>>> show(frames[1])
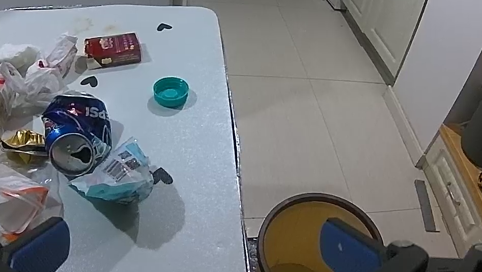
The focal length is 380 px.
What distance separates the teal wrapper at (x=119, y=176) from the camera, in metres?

0.368

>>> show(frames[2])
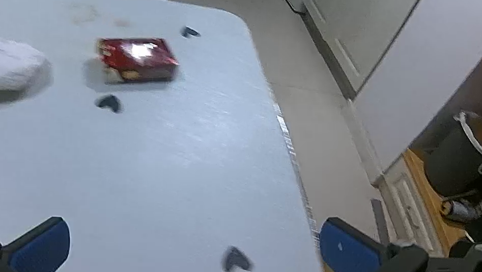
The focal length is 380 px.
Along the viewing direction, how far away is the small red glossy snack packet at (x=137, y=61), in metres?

0.431

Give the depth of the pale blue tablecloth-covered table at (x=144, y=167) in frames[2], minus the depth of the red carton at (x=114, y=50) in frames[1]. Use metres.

-0.213

